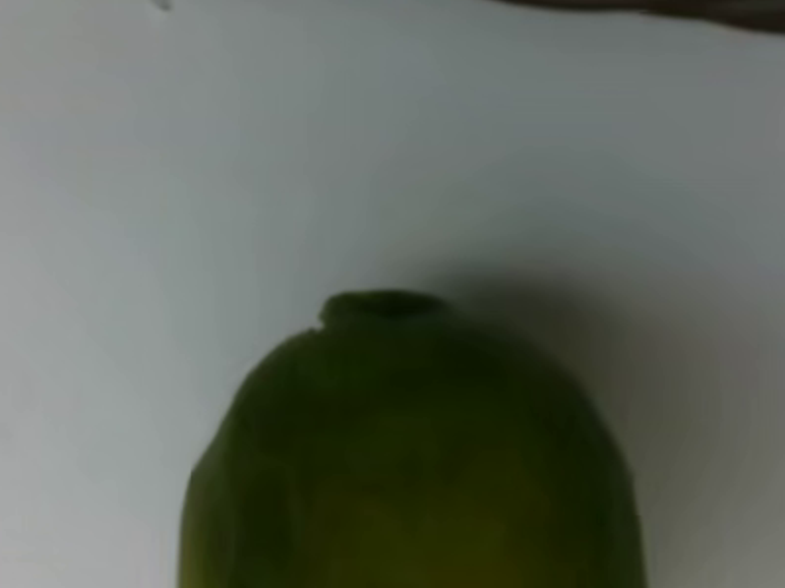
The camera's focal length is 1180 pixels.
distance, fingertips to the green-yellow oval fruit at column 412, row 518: 1.5 cm.
